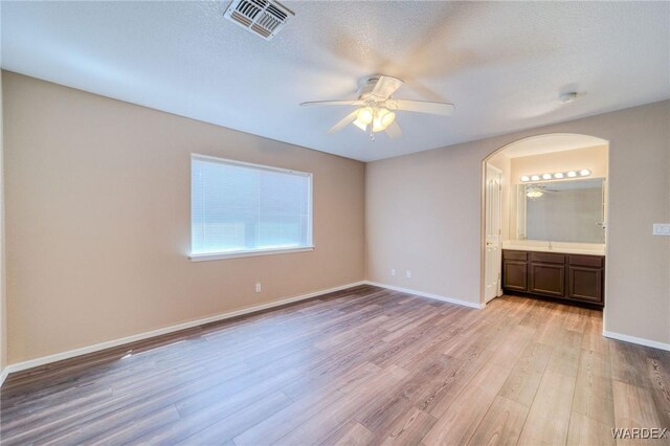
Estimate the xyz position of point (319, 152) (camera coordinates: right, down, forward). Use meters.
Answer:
(-0.27, -1.25, 4.74)

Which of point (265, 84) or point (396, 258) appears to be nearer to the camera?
point (265, 84)

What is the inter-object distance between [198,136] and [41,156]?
4.62 feet

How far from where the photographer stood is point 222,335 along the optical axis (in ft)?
9.96

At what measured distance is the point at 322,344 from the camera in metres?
2.83

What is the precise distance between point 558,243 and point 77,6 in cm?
657

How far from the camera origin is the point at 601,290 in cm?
386

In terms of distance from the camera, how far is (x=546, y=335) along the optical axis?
309cm

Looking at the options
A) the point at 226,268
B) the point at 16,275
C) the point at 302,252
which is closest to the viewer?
the point at 16,275

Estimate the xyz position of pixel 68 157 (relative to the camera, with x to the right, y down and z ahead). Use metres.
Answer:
(-2.51, -0.62, 2.53)

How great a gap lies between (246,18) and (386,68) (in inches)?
42.5

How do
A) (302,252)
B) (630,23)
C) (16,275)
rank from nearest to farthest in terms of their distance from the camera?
1. (630,23)
2. (16,275)
3. (302,252)

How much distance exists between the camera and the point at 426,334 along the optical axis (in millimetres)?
3107

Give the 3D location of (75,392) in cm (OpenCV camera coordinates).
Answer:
(-199, 130, 206)

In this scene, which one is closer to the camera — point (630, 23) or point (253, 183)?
point (630, 23)

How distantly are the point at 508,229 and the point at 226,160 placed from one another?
5251mm

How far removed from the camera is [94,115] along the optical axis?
265 centimetres

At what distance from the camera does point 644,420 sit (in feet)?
5.81

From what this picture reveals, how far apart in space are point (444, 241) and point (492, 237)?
2.59 ft

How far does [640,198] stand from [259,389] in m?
4.21

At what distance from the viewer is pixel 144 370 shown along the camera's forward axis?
2.34 metres

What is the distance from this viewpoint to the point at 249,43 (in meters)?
1.87
